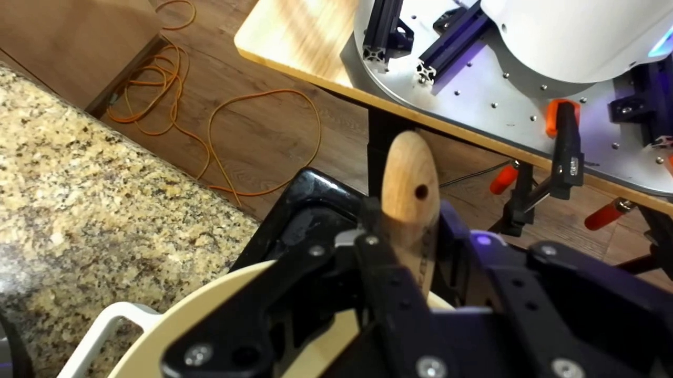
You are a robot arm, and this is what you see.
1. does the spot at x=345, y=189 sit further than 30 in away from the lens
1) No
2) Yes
1
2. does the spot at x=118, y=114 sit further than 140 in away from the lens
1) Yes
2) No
2
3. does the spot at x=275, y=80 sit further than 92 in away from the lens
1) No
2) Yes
1
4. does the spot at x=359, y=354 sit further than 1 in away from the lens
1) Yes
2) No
1
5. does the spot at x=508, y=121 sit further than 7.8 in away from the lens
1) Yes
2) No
1
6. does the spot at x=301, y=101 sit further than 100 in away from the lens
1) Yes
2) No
2
